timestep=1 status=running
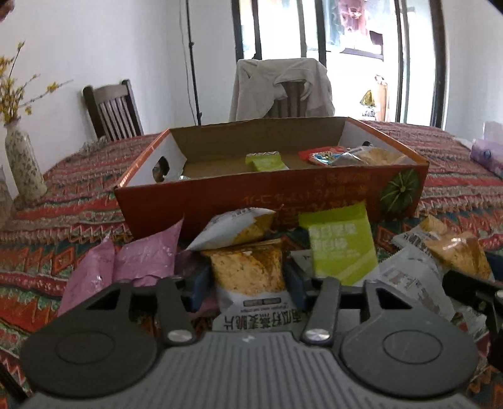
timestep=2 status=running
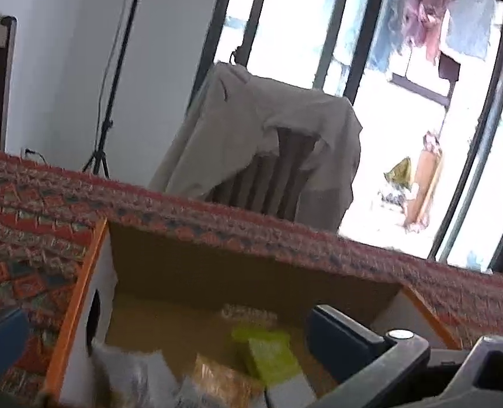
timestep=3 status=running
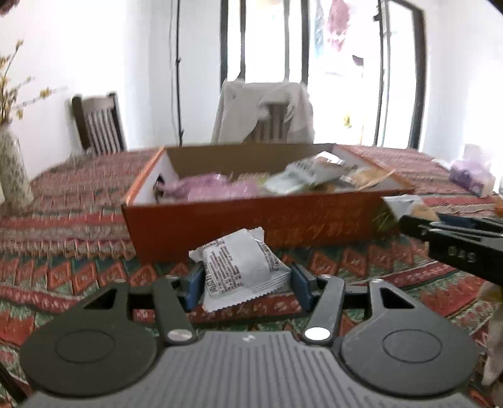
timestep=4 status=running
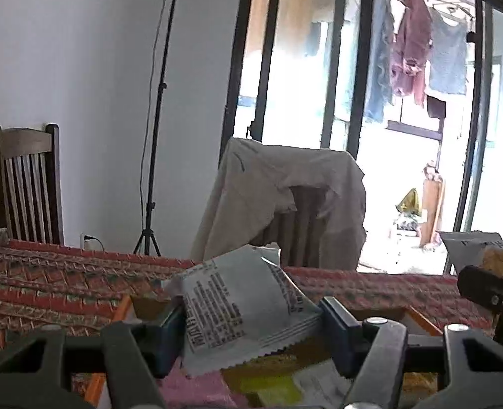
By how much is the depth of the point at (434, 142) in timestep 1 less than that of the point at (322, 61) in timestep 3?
169.3 cm
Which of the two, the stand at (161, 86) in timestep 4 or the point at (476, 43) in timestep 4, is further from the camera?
the point at (476, 43) in timestep 4
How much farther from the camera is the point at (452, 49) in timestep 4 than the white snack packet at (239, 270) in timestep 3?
262.5 cm
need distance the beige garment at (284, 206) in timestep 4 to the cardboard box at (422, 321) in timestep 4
about 88.8 cm
